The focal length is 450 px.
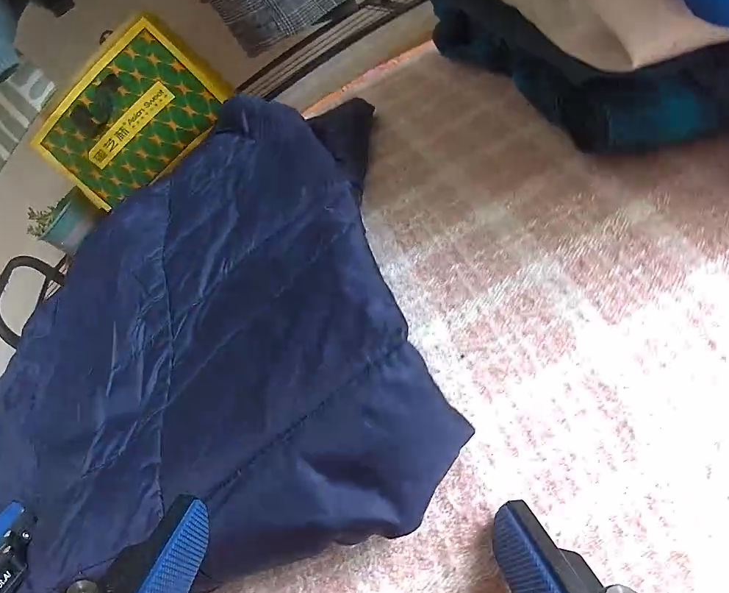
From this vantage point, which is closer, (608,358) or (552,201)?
(608,358)

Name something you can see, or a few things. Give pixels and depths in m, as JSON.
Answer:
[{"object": "pinkish woven cover", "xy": [599, 325], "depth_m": 0.141}]

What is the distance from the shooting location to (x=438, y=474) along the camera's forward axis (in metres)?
0.132

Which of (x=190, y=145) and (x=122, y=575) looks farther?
(x=190, y=145)

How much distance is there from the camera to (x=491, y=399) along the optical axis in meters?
0.146

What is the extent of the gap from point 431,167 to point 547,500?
17.4cm

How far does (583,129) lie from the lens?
0.169m

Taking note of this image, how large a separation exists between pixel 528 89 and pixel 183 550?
225 millimetres

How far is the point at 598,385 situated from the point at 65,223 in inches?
40.71

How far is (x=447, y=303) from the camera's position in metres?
0.178

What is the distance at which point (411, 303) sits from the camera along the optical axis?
188 millimetres

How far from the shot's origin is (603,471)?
0.114 metres

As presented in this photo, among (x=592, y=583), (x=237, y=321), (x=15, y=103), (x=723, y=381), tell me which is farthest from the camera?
(x=15, y=103)

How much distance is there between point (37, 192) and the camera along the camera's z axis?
3.634 ft

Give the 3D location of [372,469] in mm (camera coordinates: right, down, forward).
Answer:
(3, 54, 135)

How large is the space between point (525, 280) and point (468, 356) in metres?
0.037

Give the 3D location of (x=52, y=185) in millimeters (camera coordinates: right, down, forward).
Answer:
(-924, -378, 1115)

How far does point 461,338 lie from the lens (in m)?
0.166
